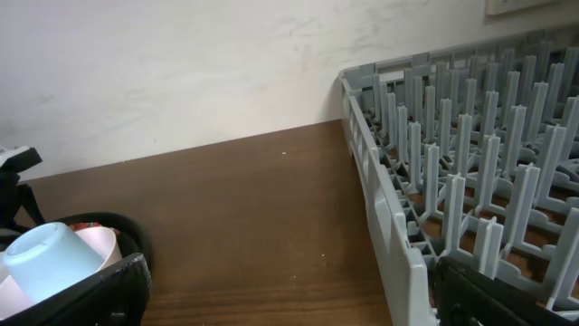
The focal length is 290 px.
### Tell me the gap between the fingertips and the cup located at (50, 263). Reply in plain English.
Around 31.1 cm to the cup located at (50, 263).

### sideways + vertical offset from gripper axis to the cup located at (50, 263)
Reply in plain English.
You'd move 23.6 cm left and 14.0 cm down.

